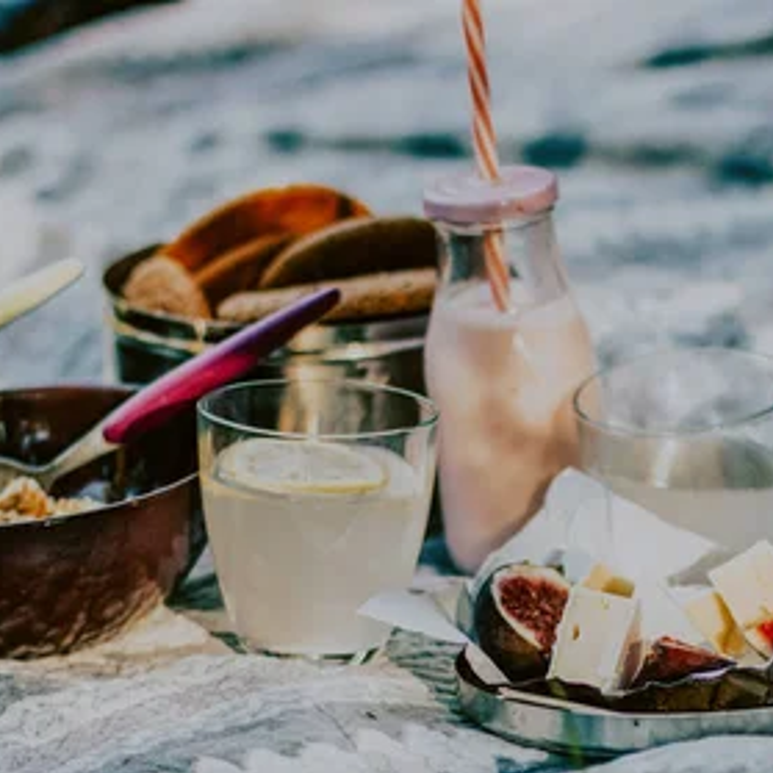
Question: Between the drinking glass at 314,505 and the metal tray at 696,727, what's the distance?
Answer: Best guess: 0.2 metres.

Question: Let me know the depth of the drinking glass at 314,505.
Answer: Estimated at 1.3 metres.

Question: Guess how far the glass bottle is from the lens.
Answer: It's about 1.4 metres away.

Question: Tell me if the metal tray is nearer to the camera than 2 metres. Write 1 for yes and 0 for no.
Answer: 1

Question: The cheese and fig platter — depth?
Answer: It's 1.2 metres away.

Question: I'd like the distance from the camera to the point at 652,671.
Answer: I'd say 1.2 metres.

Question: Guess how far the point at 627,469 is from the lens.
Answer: Approximately 1.3 metres.

